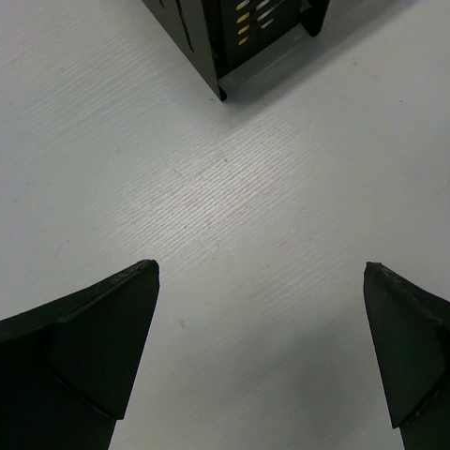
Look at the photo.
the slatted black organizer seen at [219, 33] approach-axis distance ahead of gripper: 17 centimeters
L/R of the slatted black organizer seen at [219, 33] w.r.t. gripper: left
